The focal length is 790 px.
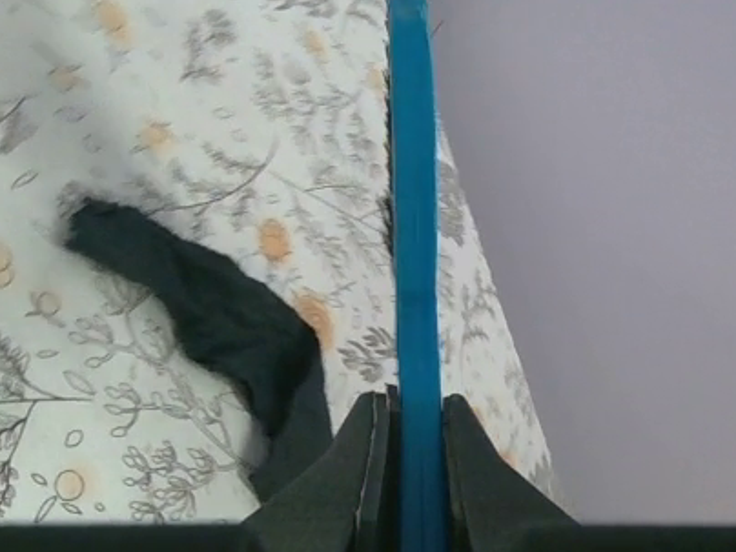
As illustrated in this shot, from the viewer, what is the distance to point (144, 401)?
262mm

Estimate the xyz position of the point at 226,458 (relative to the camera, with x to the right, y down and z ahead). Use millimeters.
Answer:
(-50, 65, 283)

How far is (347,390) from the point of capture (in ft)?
1.16

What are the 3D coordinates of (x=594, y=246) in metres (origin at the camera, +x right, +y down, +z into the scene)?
(0.160, -0.020, 0.543)

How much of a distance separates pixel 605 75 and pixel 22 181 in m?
0.40

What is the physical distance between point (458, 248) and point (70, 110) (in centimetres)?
26.8

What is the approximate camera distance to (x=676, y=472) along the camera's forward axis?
53.3cm

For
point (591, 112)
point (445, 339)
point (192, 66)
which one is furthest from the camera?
point (591, 112)

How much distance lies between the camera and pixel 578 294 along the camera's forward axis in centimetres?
55.2

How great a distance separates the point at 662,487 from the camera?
539 millimetres

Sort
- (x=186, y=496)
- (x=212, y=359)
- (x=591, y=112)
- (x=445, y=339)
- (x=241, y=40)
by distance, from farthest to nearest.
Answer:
(x=591, y=112) → (x=445, y=339) → (x=241, y=40) → (x=212, y=359) → (x=186, y=496)

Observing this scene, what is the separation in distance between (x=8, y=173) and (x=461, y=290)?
0.29 m

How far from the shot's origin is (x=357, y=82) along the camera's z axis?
0.45m

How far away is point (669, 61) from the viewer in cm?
50.4

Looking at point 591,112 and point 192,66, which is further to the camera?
point 591,112

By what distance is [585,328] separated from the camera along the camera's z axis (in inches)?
21.74

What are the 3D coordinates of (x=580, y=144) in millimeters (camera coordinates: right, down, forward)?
(148, -91, 539)

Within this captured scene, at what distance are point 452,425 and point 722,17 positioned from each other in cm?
46.1

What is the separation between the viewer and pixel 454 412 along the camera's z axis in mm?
130

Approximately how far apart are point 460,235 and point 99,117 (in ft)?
0.87

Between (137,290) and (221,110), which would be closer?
(137,290)

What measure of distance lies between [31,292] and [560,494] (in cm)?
39.8

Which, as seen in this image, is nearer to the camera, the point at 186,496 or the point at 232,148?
the point at 186,496
